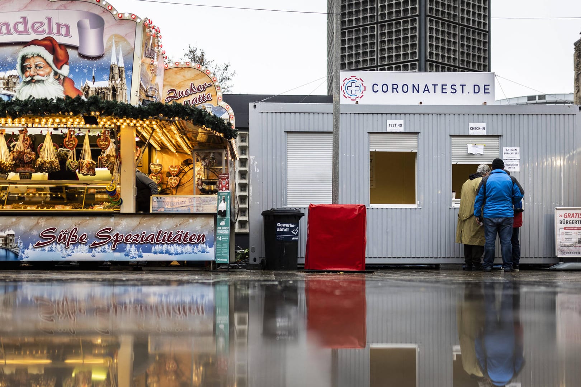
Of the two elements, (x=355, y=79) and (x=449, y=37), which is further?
(x=449, y=37)

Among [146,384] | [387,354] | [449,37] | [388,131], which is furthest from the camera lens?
[449,37]

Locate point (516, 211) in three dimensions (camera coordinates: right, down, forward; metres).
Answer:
(4.80, 0.38, 13.19)

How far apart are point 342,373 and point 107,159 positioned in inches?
379

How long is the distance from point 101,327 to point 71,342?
24.8 inches

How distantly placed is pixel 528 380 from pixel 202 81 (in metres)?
14.7

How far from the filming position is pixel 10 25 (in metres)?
12.6

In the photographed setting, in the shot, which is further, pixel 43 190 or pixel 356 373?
pixel 43 190

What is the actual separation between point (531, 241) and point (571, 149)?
7.99ft

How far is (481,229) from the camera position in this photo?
13391 mm

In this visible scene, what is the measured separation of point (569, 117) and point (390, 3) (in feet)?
148

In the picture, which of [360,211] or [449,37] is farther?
[449,37]

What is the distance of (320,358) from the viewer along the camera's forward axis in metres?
4.48

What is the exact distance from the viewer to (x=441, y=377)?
13.4 feet

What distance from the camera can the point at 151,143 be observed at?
635 inches

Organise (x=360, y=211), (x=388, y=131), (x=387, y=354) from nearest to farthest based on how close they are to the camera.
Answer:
(x=387, y=354) → (x=360, y=211) → (x=388, y=131)

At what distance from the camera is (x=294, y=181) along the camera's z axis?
47.3 ft

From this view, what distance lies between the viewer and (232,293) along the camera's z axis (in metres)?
8.11

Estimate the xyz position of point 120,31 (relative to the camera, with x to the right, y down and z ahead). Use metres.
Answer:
(-3.42, -3.26, 12.49)

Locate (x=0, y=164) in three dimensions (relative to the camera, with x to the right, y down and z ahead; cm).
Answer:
(-605, -60, 1298)

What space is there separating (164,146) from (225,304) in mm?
10459

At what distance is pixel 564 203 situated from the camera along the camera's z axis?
14.7m

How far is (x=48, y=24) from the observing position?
1247 centimetres
